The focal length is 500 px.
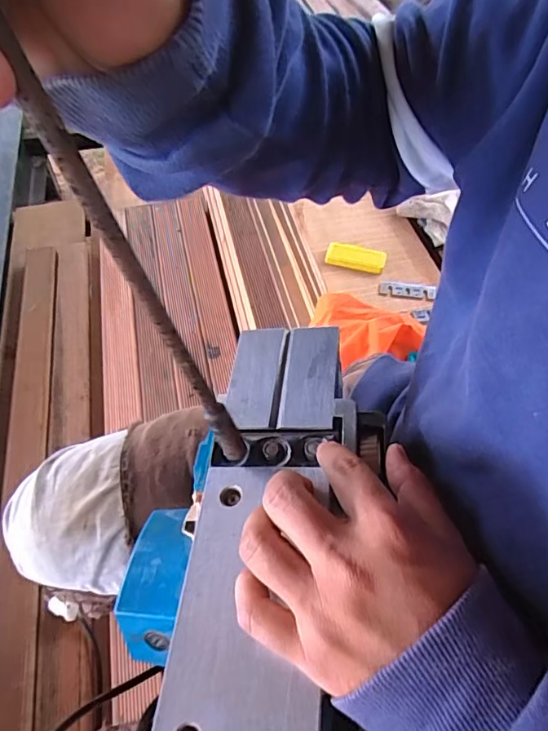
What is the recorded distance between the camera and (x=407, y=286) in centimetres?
75.3

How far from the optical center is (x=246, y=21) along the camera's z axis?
17.4cm

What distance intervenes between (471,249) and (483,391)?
0.104 m

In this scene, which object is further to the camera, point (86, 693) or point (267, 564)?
point (86, 693)

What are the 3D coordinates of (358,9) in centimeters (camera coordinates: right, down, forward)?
(40.3, -169.8, 239.0)

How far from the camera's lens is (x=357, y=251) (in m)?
0.787

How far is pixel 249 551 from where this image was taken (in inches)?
8.87

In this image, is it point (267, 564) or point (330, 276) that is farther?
point (330, 276)

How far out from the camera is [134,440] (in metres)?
0.404

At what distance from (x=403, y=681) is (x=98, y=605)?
0.306 meters

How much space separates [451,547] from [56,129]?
0.724 feet

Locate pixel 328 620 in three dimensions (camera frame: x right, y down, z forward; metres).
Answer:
(0.022, 0.105, 0.206)

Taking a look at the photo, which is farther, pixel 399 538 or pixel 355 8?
pixel 355 8

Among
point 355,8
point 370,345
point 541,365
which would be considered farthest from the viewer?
point 355,8

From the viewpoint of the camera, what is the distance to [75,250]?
1.312m

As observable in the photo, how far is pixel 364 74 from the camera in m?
0.289

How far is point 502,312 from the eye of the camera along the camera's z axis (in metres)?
0.250

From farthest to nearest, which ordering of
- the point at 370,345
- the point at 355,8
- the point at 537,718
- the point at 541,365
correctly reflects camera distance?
the point at 355,8 > the point at 370,345 > the point at 541,365 > the point at 537,718

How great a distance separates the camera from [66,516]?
1.215 ft

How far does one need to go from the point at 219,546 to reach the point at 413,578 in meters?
0.110

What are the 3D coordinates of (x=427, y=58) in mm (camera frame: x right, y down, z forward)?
(87, -173, 282)

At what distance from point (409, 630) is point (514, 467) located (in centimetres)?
9.9

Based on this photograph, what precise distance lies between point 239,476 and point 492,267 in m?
0.183
